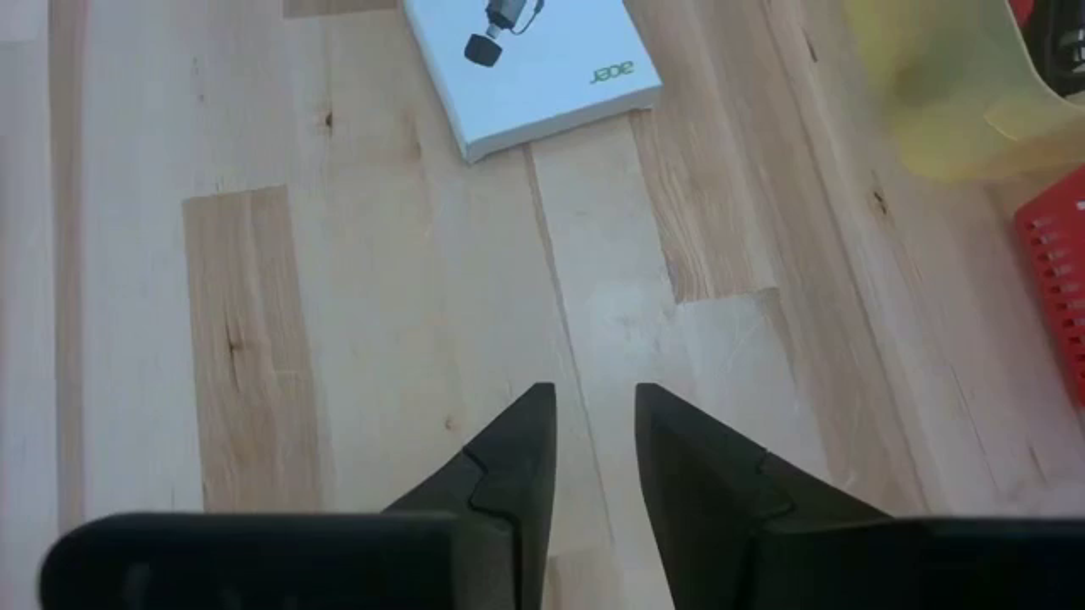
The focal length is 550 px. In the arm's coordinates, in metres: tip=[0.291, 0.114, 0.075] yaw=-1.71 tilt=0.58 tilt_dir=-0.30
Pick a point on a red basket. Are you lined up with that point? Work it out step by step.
Red basket: at (1053, 217)
Where the gripper would land: (546, 413)
Offset right in the image ≈ 0.196 m
Offset up in the image ≈ 0.075 m
Image right, in the arm's axes = (cos(yaw), sin(yaw)) = (cos(-1.71), sin(-1.71)) = (-0.139, -0.990)
Image up, in the arm's axes = (-sin(yaw), cos(yaw)) = (0.990, -0.139)
Move = offset right × image right + offset up × image up = 0.196 × (-0.139, -0.990) + 0.075 × (0.990, -0.139) = (0.047, -0.204) m
Target = tip + move = (0.291, 0.114) + (0.047, -0.204) = (0.338, -0.090) m
Length of the move = √(0.047² + (-0.204)²) = 0.209 m
Lined up (within 0.02 m)? 0.209 ≥ 0.02, so no
